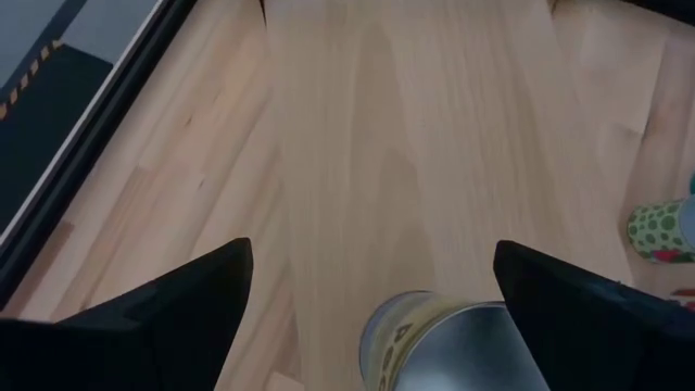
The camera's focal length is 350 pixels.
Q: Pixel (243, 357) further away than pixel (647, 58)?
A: Nope.
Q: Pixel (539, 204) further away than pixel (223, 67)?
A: Nope.
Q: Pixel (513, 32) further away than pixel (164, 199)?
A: Nope.
